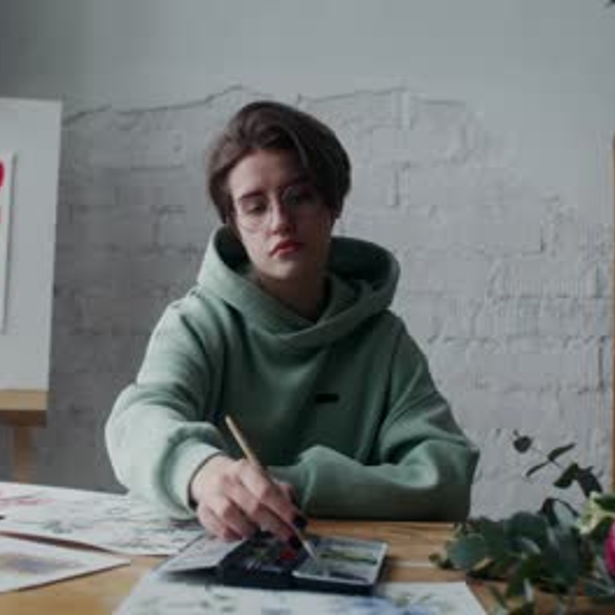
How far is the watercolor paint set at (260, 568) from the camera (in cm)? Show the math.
Endpoints: (175, 555), (383, 568)
Physical size ≈ 14.3 cm
Apparent size = √((383 - 175)² + (568 - 555)²) = 208 px
Focal length ≈ 1030 px
Distance from the camera = focal length × physical size / apparent size = 1030 × 14.3 / 208 = 70.8 cm
